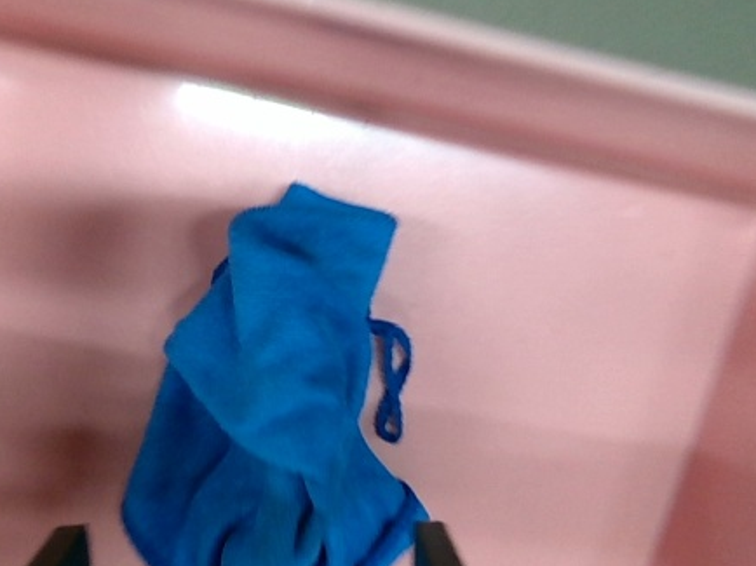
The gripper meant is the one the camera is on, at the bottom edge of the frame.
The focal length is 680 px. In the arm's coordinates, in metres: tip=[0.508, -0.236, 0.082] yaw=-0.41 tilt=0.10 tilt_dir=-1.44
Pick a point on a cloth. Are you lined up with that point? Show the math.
Cloth: pixel (262, 514)
Where the gripper would land: (250, 476)
Error right in the image ≈ 0.003 m
Error up in the image ≈ -0.010 m
Image right, in the arm's axes = (cos(yaw), sin(yaw)) = (cos(-0.41), sin(-0.41)) = (0.917, -0.399)
Image up, in the arm's axes = (-sin(yaw), cos(yaw)) = (0.399, 0.917)
Move = error right × image right + error up × image up = 0.003 × (0.917, -0.399) + (-0.010) × (0.399, 0.917) = (-0.001, -0.010) m
Target = tip + move = (0.508, -0.236) + (-0.001, -0.010) = (0.507, -0.246) m
Distance to move = √((-0.001)² + (-0.010)²) = 0.010 m
Lined up (within 0.02 m)? 0.010 < 0.02, so yes
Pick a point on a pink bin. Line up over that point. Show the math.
Pink bin: pixel (9, 119)
Where the gripper would land: (250, 476)
Error right in the image ≈ -0.077 m
Error up in the image ≈ 0.107 m
Image right, in the arm's axes = (cos(yaw), sin(yaw)) = (cos(-0.41), sin(-0.41)) = (0.917, -0.399)
Image up, in the arm's axes = (-sin(yaw), cos(yaw)) = (0.399, 0.917)
Move = error right × image right + error up × image up = -0.077 × (0.917, -0.399) + 0.107 × (0.399, 0.917) = (-0.028, 0.129) m
Target = tip + move = (0.508, -0.236) + (-0.028, 0.129) = (0.480, -0.107) m
Distance to move = √((-0.028)² + 0.129²) = 0.132 m
Lined up already (within 0.02 m)? 0.132 ≥ 0.02, so no
